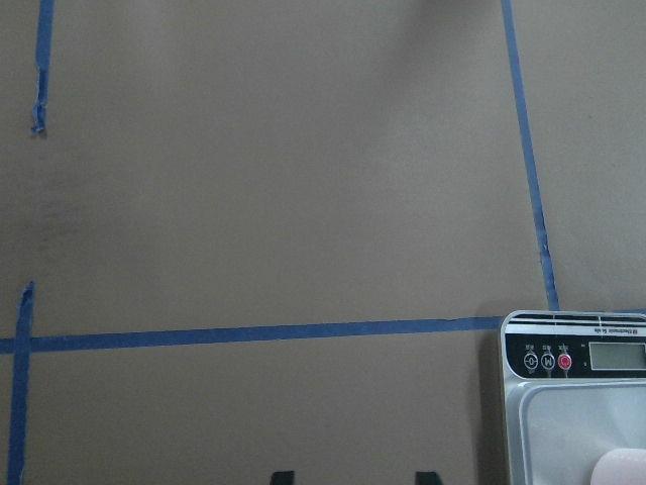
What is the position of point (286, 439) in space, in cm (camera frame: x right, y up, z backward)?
(-2.6, -13.6, -32.9)

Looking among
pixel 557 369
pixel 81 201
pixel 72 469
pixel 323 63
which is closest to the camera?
pixel 72 469

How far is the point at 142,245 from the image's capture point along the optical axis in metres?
0.336

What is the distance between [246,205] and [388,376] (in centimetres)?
16.7

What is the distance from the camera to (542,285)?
1.300 ft

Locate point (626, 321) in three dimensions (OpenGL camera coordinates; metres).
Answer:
(0.247, -0.063, -0.382)

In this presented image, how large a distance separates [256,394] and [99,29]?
0.301 meters

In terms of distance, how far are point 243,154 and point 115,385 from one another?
0.189m

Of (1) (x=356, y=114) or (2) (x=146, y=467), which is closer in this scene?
(2) (x=146, y=467)

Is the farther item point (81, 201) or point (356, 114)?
point (356, 114)

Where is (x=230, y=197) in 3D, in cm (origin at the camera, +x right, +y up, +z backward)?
(-7.0, 3.6, -35.6)

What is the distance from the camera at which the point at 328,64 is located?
39.7 centimetres

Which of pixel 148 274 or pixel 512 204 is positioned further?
pixel 512 204

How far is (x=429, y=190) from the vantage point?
1.288 feet

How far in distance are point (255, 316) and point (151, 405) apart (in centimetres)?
9.1

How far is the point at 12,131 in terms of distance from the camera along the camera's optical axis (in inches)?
13.12

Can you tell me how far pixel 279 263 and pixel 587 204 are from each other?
0.935ft

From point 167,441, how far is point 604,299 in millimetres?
369

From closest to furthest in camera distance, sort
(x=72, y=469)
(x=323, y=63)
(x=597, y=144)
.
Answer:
(x=72, y=469) → (x=323, y=63) → (x=597, y=144)

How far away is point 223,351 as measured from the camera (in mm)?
333

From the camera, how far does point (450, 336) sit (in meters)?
0.370

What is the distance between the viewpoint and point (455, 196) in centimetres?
39.7

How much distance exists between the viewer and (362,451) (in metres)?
0.338
